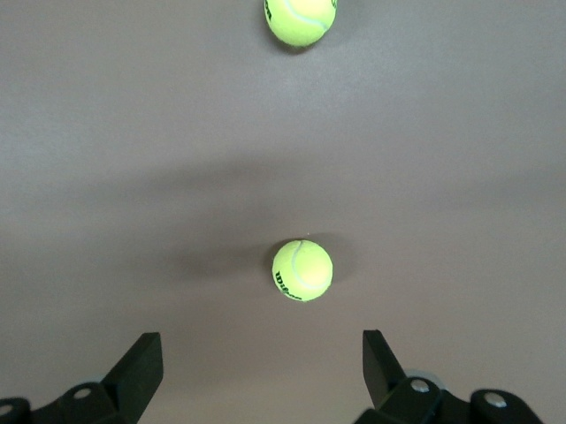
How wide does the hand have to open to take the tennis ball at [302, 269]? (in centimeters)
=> A gripper closing on the tennis ball at [302, 269] needs an opening of about 6.5 centimeters.
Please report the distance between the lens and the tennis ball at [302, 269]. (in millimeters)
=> Seen from the camera, the tennis ball at [302, 269] lies at a depth of 362 millimeters.
